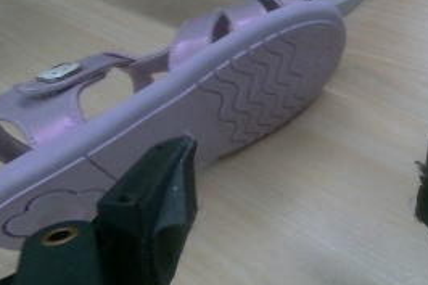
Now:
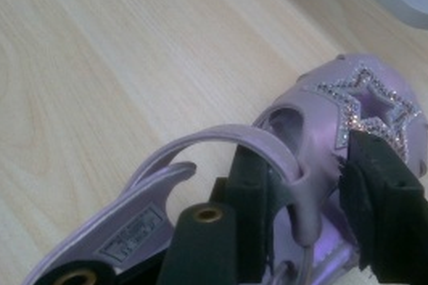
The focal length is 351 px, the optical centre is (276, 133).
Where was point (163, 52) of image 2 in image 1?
hidden
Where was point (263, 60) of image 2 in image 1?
hidden
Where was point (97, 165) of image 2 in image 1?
hidden
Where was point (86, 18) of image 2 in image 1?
hidden
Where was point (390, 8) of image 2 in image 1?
hidden
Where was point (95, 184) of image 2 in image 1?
hidden
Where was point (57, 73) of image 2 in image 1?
hidden
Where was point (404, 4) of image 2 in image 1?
hidden
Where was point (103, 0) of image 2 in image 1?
hidden
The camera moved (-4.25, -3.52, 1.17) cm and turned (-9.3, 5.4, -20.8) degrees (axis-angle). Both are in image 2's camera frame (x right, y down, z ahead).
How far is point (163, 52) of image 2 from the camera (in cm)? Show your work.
In image 1: hidden, so can't triangulate
Depth by eye ≈ 18.6 cm
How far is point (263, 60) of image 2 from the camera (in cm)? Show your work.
In image 1: hidden, so can't triangulate
Depth by eye ≈ 19.4 cm
